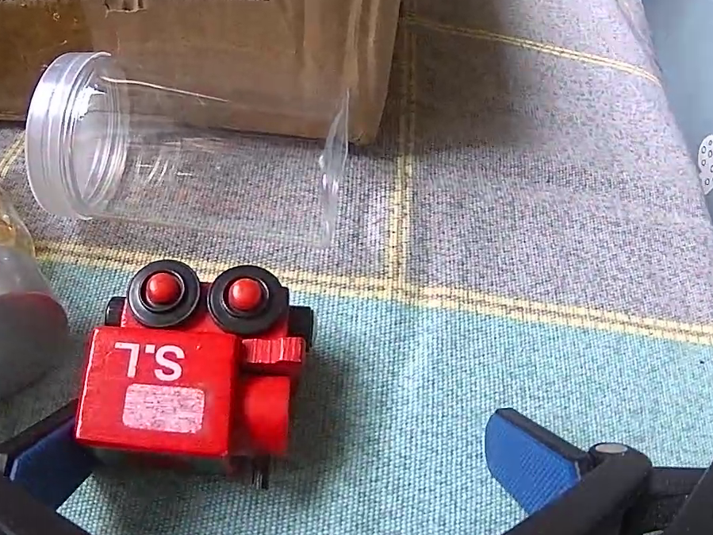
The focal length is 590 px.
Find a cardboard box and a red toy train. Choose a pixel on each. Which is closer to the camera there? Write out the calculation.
Cardboard box: at (270, 24), depth ≈ 16.4 cm
Red toy train: at (190, 371), depth ≈ 12.9 cm
Depths: 12.9 < 16.4
Answer: red toy train
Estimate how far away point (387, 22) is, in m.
0.160
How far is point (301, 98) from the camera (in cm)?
18.5
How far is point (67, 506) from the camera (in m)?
0.136
